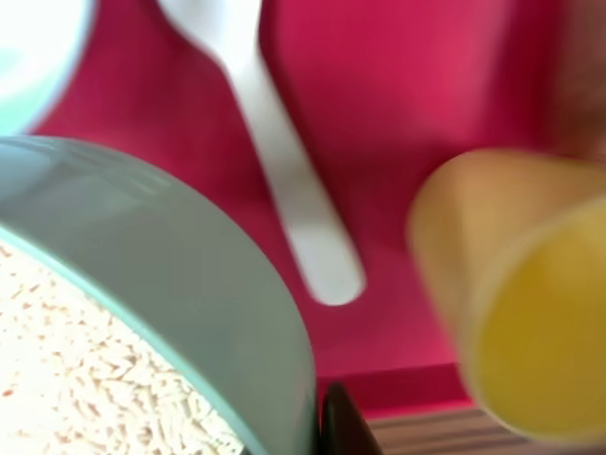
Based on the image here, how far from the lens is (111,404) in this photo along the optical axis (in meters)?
0.110

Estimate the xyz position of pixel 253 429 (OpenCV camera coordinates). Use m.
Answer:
(-0.006, 0.026, 0.062)

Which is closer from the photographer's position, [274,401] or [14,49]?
[274,401]

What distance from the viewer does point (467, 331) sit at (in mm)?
115

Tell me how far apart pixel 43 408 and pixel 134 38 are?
114 millimetres

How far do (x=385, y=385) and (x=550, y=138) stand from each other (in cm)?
12.8

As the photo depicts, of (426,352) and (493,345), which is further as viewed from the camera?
(426,352)

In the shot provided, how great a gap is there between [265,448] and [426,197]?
133mm

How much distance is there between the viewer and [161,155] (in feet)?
0.585

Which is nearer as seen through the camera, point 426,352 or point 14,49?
point 14,49

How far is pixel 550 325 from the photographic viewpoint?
0.145 m

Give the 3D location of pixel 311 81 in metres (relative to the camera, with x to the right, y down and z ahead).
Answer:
(0.003, -0.051, 0.173)

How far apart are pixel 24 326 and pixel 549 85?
7.26 inches

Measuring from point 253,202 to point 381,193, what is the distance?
1.94 inches

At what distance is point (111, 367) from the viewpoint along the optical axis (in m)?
0.107

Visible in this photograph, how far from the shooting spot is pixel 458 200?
0.502ft

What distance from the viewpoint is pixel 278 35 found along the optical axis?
6.56 inches

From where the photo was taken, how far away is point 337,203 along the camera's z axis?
0.630ft

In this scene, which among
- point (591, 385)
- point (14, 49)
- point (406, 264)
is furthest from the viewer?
point (406, 264)

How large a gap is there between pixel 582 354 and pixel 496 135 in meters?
0.087

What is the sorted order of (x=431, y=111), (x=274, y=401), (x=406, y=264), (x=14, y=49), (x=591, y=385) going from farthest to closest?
(x=406, y=264) > (x=431, y=111) > (x=14, y=49) > (x=591, y=385) > (x=274, y=401)

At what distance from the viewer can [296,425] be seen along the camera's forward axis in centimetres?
7.3

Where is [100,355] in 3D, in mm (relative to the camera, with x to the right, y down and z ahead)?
(-44, 28, 107)
